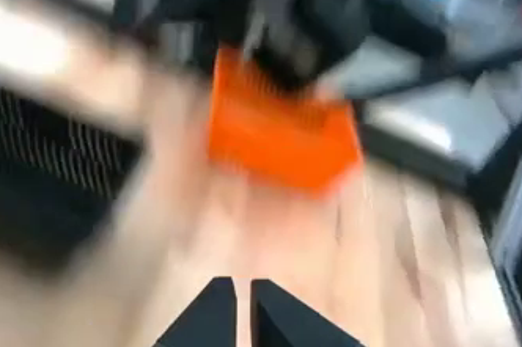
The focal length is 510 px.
Q: Please estimate the fingertips' distance from the orange basket @ (282, 135).
A: About 37.1 centimetres.
